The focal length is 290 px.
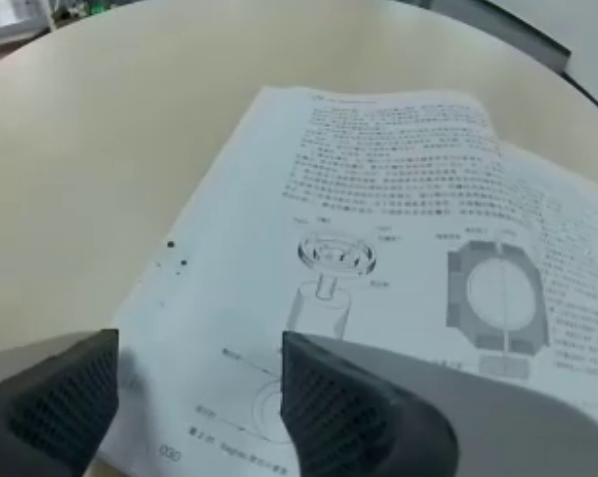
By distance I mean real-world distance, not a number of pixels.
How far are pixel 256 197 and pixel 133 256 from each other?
7.5cm

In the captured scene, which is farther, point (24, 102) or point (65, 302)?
point (24, 102)

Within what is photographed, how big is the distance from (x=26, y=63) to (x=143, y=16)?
20.6cm

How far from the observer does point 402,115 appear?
0.237 metres

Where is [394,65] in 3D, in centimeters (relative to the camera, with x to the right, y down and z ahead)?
(11.7, -18.6, 30.5)

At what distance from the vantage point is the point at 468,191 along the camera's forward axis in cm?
19.2

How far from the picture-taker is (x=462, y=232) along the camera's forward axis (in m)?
0.171

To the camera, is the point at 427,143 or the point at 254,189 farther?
the point at 427,143

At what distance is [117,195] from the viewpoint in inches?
5.76

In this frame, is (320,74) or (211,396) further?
(320,74)

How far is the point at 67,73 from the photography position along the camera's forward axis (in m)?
0.218

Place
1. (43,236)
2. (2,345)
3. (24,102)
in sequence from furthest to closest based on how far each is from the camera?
1. (24,102)
2. (43,236)
3. (2,345)

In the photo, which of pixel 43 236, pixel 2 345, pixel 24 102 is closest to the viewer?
pixel 2 345

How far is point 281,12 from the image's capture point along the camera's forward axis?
38.5 centimetres

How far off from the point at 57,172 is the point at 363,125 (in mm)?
226

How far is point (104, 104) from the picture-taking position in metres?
0.195

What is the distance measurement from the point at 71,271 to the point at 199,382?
0.083 metres

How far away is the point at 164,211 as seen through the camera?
0.147m

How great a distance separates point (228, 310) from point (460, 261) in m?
0.122

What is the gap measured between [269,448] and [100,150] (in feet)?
0.650

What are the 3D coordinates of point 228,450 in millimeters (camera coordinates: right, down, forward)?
(-21, 79, 98)

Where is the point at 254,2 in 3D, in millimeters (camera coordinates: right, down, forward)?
(-52, -401, 409)

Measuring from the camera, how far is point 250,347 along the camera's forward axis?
12.1 centimetres
